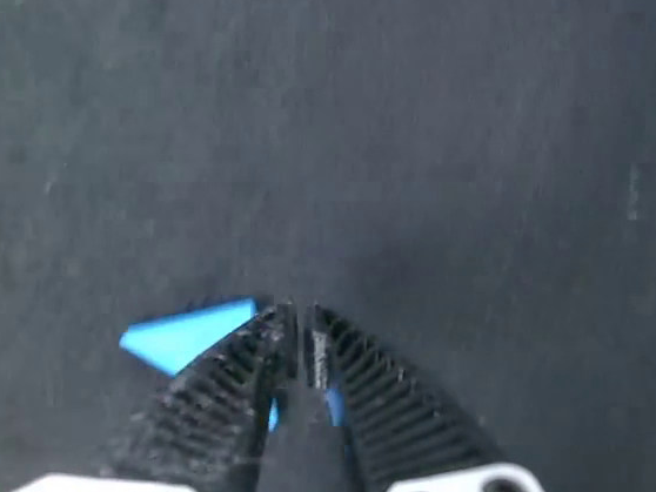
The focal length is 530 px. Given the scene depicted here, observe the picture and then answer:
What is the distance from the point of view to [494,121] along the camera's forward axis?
5.92 inches

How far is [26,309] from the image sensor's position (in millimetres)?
143

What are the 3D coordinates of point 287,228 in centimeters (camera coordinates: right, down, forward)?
(-1.1, -0.5, 14.8)

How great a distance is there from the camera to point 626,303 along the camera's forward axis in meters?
0.159

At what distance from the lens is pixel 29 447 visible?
147 mm

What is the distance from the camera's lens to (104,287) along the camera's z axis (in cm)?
14.5

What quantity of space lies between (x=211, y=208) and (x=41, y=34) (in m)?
0.061

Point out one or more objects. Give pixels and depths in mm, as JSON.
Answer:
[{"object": "blue triangle", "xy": [186, 334], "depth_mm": 141}]

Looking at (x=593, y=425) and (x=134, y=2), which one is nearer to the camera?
(x=134, y=2)

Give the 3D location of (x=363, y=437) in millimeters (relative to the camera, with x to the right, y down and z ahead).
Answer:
(6, 32, 90)

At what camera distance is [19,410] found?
0.146 m

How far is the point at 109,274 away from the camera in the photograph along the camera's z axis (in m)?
0.145

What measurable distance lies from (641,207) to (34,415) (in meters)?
0.181

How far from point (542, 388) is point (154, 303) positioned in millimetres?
115

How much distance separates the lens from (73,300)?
5.68 inches

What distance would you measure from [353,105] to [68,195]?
0.079 metres
